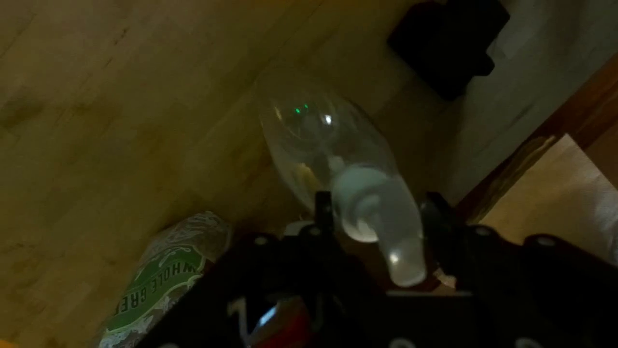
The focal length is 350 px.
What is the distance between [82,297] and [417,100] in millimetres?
426

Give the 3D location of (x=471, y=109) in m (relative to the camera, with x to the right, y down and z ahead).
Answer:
(0.188, -0.076, 0.416)

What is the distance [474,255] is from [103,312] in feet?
1.394

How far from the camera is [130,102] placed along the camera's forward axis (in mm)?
330

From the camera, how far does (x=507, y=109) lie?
42.6 cm

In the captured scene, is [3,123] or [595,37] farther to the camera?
[595,37]

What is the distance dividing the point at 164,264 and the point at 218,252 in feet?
0.184

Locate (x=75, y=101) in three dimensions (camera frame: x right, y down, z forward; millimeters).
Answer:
(-213, -66, 319)

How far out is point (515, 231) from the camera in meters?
0.277

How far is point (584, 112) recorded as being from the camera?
11.10 inches

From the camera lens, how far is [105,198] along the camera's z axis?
35.5cm

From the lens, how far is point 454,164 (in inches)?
17.18

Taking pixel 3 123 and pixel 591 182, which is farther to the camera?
pixel 3 123

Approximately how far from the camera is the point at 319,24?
0.344 metres

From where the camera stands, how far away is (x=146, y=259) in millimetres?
304

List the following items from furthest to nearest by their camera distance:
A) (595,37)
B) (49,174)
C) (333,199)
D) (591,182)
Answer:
(595,37)
(49,174)
(591,182)
(333,199)

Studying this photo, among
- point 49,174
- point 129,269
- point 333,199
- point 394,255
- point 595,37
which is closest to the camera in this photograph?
point 394,255

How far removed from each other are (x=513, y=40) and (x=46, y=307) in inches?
23.12

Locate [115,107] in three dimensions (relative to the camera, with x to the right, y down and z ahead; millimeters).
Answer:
(-182, -63, 328)

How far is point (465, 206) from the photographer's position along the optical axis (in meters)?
0.296

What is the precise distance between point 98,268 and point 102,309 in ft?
0.171

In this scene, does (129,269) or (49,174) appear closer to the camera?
(49,174)

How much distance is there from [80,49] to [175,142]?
109mm
